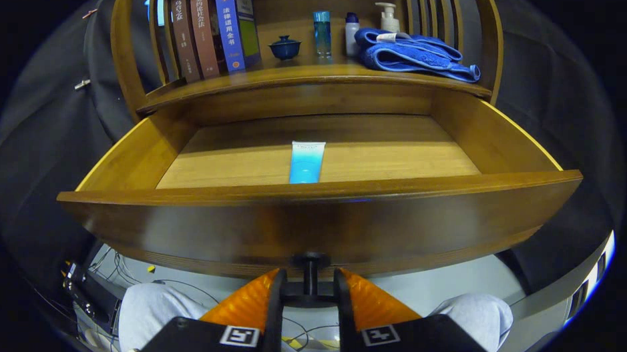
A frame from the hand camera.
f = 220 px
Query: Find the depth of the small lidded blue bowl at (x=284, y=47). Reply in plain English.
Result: That's 400 millimeters.
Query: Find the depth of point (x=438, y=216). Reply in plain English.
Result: That's 104 millimeters.
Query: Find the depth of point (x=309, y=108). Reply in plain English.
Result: That's 384 millimeters.
